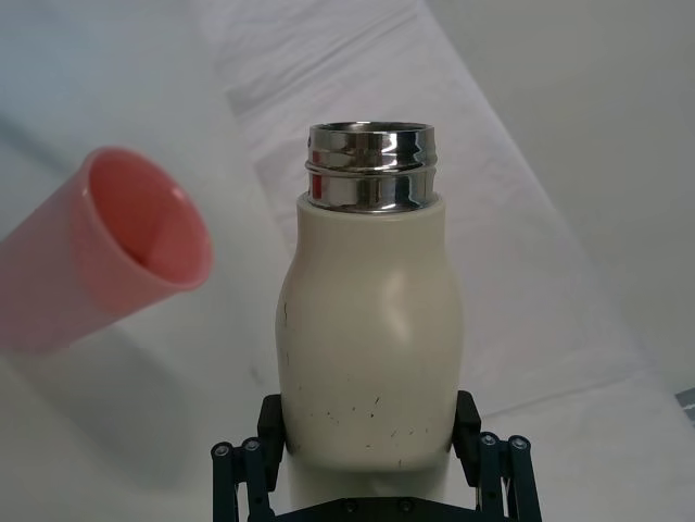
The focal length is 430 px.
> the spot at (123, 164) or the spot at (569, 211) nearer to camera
The spot at (123, 164).
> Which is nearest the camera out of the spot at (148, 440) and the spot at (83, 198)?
The spot at (83, 198).
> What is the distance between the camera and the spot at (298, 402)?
14.1 cm.
